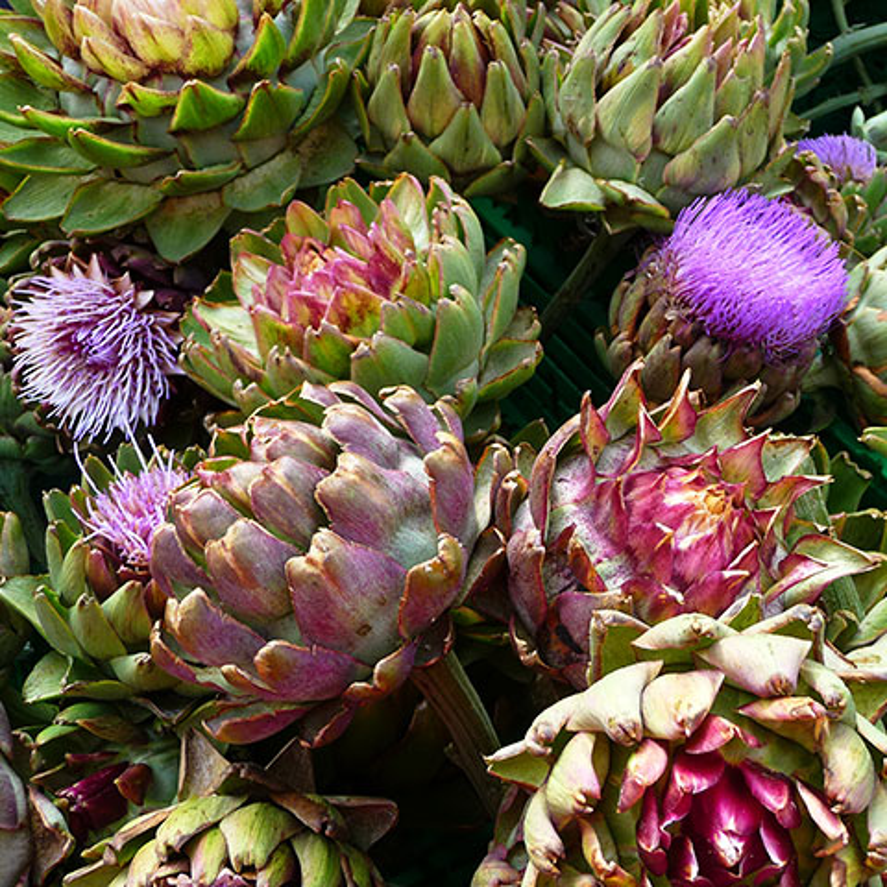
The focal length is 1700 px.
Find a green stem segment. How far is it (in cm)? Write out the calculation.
Position in the image: (462, 721)
Opposite edges: (438, 660), (498, 808)
Span in pixels = √((498 − 438)² + (808 − 660)²) = 160 px
True span ≈ 5.1 cm
Distance from the camera = focal length × true span / span in pixels = 1700 × 5.1 / 160 = 54.2 cm
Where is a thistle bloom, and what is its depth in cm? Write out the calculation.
Position in the image: (730, 303)
Opposite edges: (610, 370), (836, 243)
Span in pixels = √((836 − 610)² + (370 − 243)²) = 259 px
True span ≈ 9.6 cm
Distance from the camera = focal length × true span / span in pixels = 1700 × 9.6 / 259 = 63.0 cm
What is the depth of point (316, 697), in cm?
50.1
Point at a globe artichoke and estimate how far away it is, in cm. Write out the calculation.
Position in the image: (660, 523)
Opposite edges: (509, 553), (826, 479)
Span in pixels = √((826 − 509)² + (553 − 479)²) = 326 px
True span ≈ 9.7 cm
Distance from the camera = focal length × true span / span in pixels = 1700 × 9.7 / 326 = 50.6 cm
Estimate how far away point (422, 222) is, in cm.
59.1
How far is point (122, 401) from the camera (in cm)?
65.2
